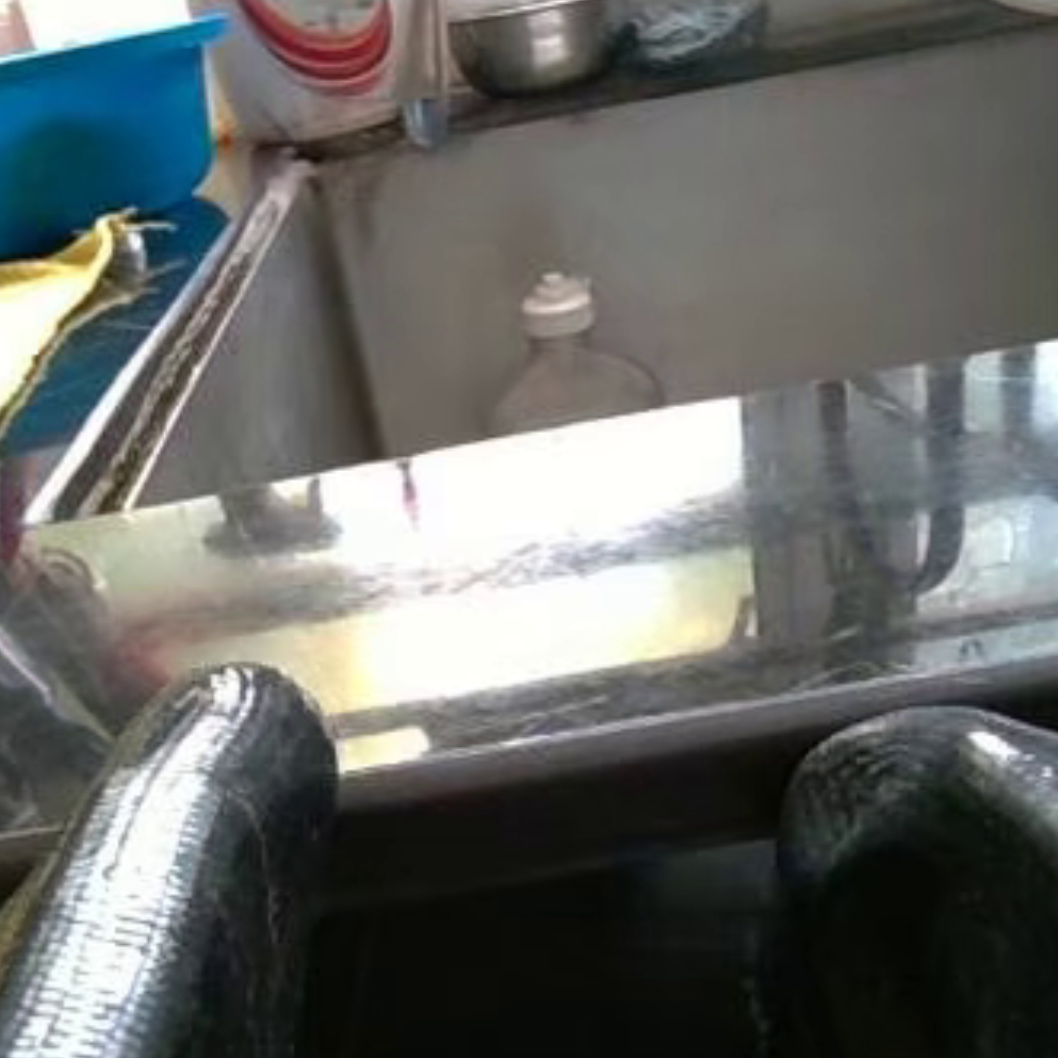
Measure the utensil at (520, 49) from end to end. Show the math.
Physical size: about 7.6 cm
Endpoints: (459, 63), (627, 26)
Apparent size = sqrt((627 - 459)^2 + (63 - 26)^2) = 172 px
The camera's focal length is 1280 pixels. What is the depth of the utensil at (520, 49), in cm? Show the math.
Distance = focal length * physical size / apparent size = 1280 * 7.6 / 172 = 56.6 cm
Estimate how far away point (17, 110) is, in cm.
38.2
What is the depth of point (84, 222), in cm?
41.3
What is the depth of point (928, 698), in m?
0.110
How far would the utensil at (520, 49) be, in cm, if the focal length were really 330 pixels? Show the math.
Distance = focal length * physical size / apparent size = 330 * 7.6 / 172 = 14.6 cm
